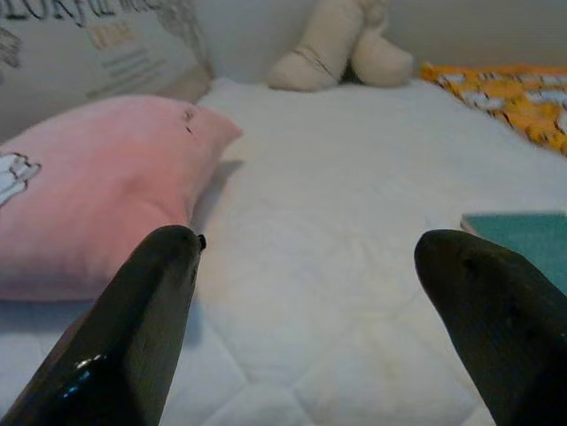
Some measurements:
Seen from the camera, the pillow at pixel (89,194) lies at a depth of 316 mm.
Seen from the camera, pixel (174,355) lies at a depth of 82 mm.
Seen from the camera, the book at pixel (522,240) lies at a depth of 435 mm.
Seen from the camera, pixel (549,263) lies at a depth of 398 mm.
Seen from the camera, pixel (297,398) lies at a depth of 294 mm.
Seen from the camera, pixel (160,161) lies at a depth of 382 mm.
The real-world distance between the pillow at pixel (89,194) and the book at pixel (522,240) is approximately 478 mm.
